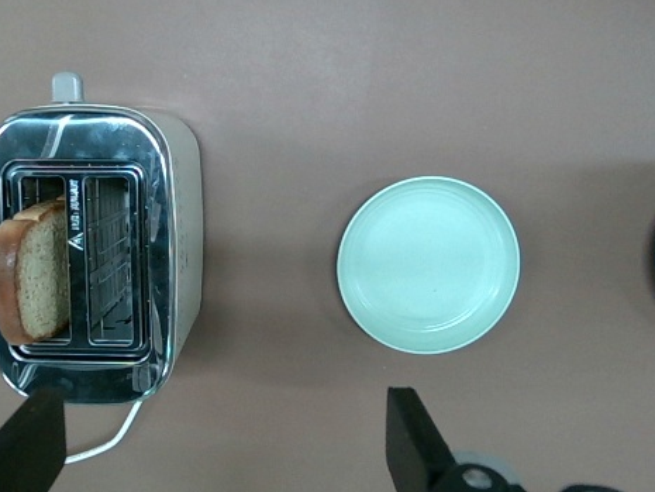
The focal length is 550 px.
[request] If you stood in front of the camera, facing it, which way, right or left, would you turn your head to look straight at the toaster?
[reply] Right
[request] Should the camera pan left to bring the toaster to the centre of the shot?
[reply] Yes
